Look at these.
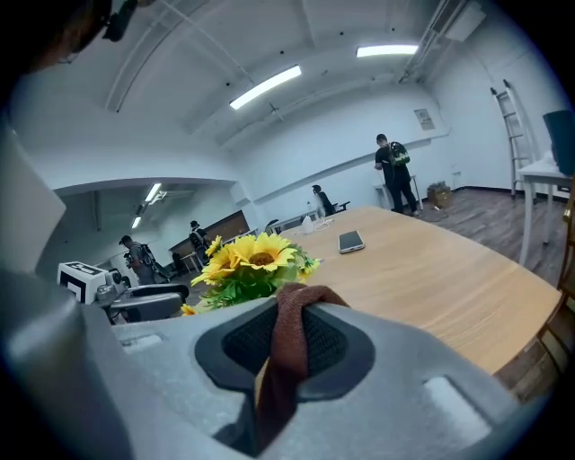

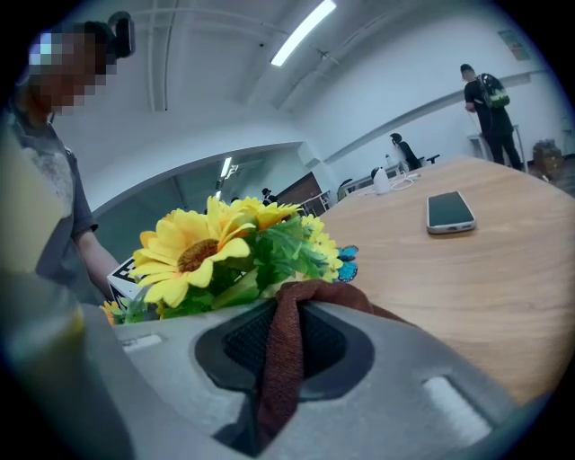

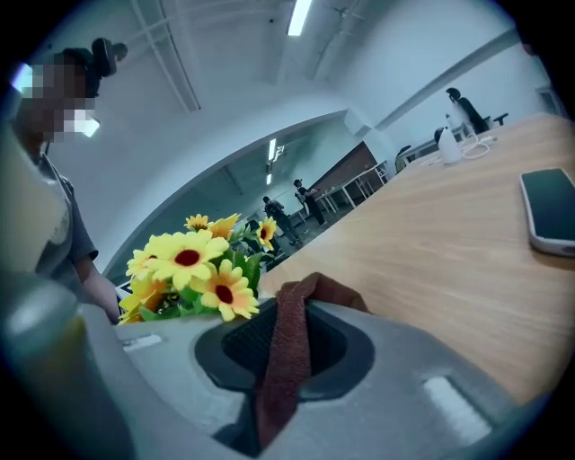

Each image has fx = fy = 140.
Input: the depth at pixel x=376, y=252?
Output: ~0.20 metres.
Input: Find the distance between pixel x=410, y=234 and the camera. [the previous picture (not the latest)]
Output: ~0.19 metres.
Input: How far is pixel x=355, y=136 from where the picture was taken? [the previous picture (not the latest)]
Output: ~2.31 metres.
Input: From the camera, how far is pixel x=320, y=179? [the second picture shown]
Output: ~3.38 metres.
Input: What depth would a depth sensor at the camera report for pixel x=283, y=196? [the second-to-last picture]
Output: ~4.78 metres.
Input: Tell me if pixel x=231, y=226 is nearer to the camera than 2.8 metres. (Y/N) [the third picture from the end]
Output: N.
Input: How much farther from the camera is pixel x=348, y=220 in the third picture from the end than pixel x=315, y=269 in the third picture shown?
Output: 0.48 metres.
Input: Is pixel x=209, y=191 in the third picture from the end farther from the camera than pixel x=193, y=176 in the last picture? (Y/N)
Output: Y.
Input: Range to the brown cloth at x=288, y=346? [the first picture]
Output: ~0.09 metres.
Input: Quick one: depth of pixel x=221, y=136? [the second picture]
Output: ~1.94 metres.
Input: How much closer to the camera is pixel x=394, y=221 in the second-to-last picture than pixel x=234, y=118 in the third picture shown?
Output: 1.58 metres.
